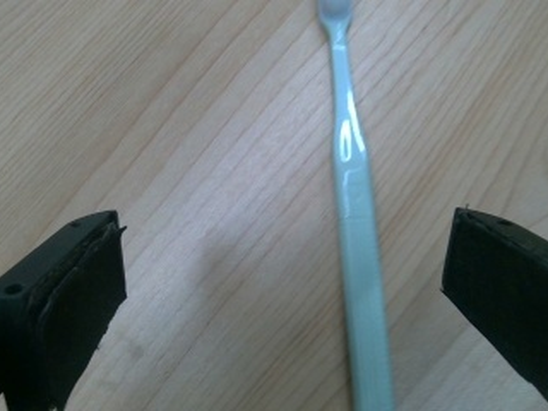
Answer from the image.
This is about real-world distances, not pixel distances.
Tell me how far it is between the spot at (372,57) and the spot at (516,189). 69mm
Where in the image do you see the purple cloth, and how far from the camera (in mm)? not in this picture
Locate the toothbrush and estimate the distance from the camera (mm). (357,223), 132mm
